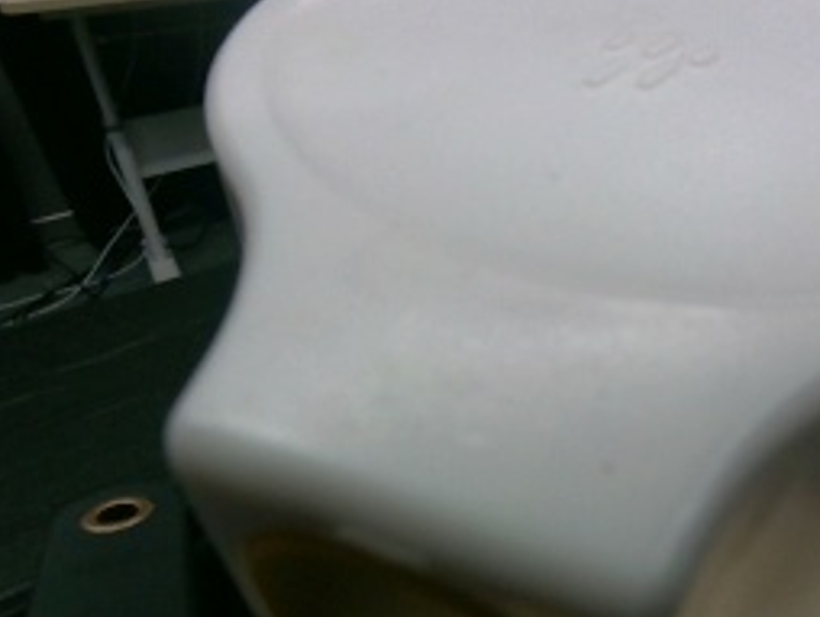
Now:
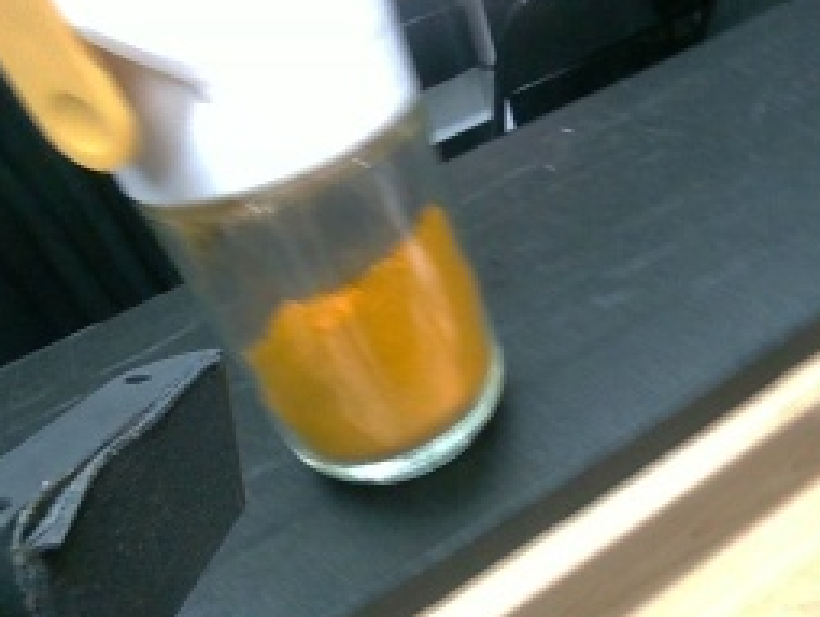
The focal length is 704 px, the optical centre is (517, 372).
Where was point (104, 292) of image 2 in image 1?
out of view
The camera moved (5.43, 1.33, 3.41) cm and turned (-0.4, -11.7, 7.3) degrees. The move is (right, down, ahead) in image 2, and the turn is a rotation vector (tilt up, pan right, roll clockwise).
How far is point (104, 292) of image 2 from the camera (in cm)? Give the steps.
Same point in image 1: out of view, so can't triangulate
Depth ~ 223.7 cm
